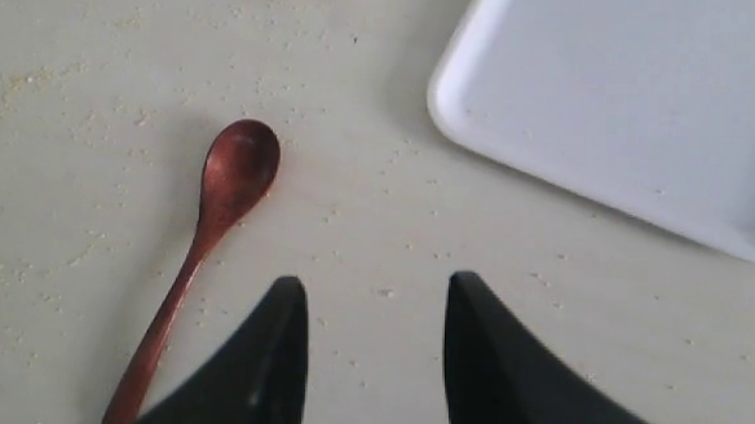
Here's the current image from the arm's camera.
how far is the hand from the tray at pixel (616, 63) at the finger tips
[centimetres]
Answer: 27.2 centimetres
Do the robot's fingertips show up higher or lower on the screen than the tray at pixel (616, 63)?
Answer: lower
